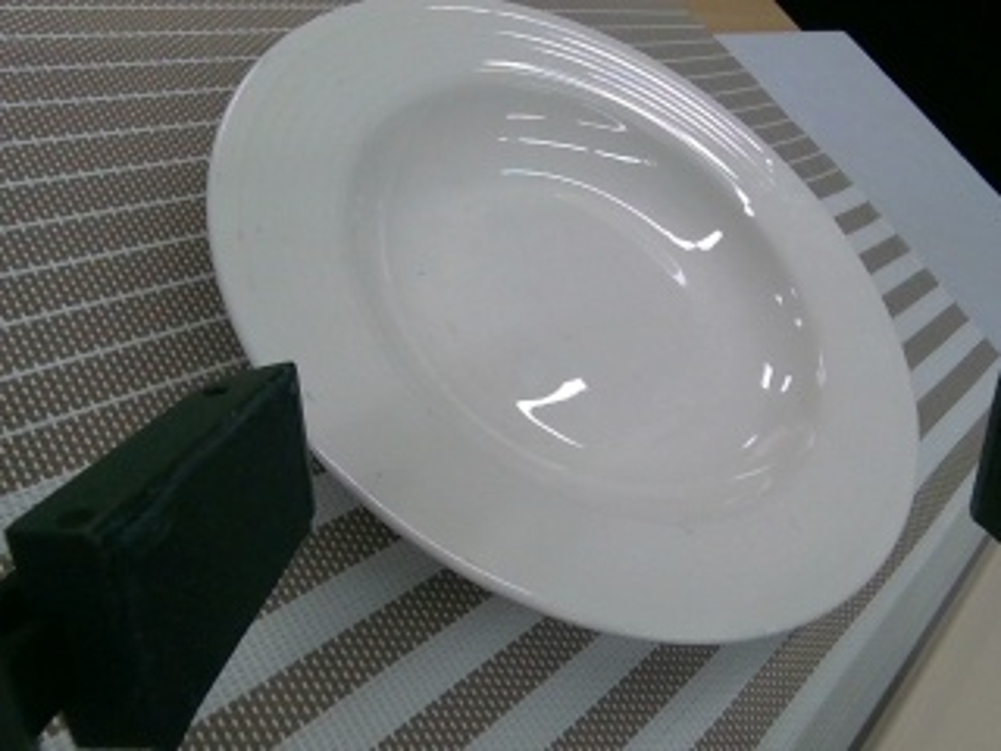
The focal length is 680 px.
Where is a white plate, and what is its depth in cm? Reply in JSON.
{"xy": [548, 273], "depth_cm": 21.9}
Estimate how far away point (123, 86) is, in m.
0.19
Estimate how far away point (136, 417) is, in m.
0.15
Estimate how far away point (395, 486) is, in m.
0.13
